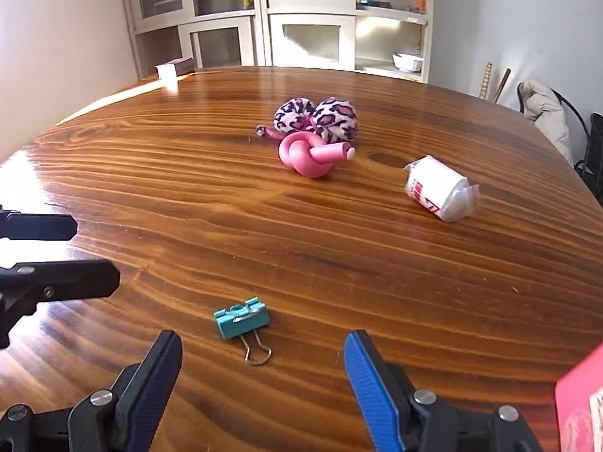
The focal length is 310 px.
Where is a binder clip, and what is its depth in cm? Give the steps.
Location: (242, 319)
Opposite edges: (237, 304), (259, 365)
Span in the image = √((259 − 237)² + (365 − 304)²) = 65 px
Actual span ≈ 3.2 cm
Depth = focal length × actual span / span in the image = 310 × 3.2 / 65 = 15.3 cm
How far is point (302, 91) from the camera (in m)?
0.46
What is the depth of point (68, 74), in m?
1.16
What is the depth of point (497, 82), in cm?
122.1
